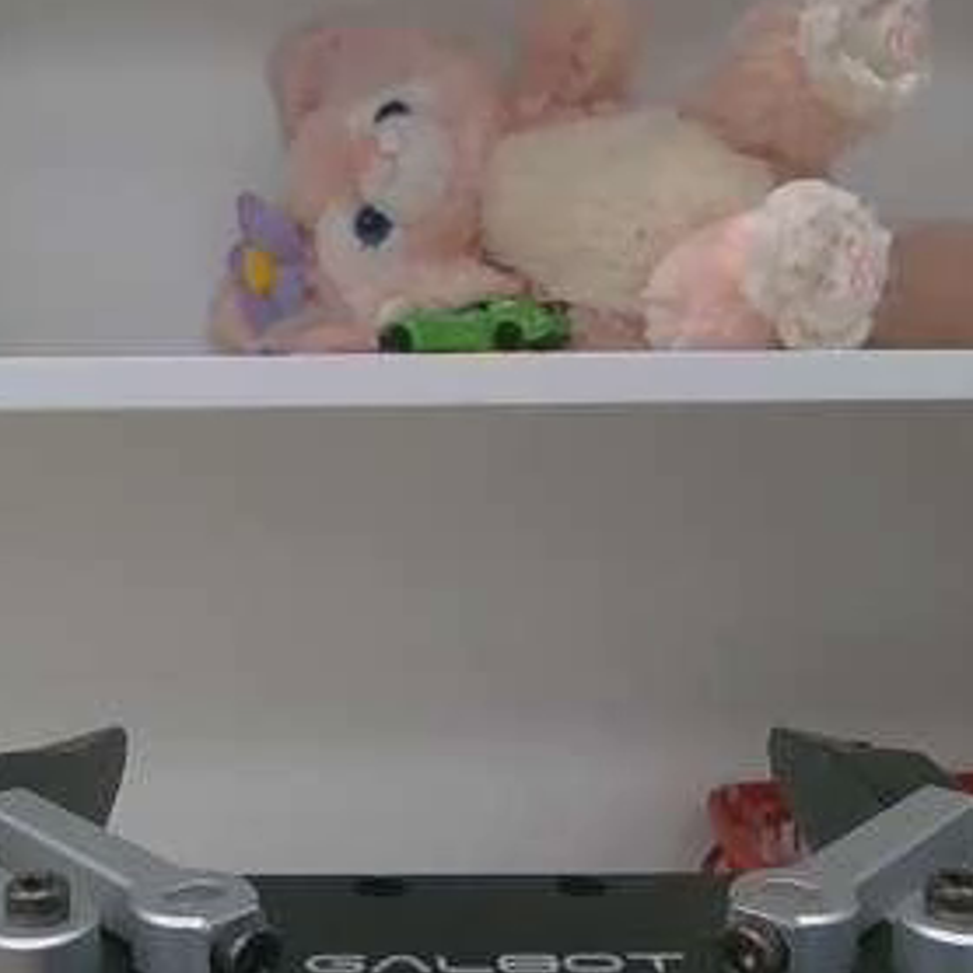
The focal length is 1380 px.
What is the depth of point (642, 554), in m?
0.741
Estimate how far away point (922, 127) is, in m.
0.736
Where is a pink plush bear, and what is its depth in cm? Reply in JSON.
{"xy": [603, 194], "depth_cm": 60.5}
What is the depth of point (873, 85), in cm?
54.3
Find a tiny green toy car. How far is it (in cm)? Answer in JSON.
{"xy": [477, 323], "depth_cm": 55.7}
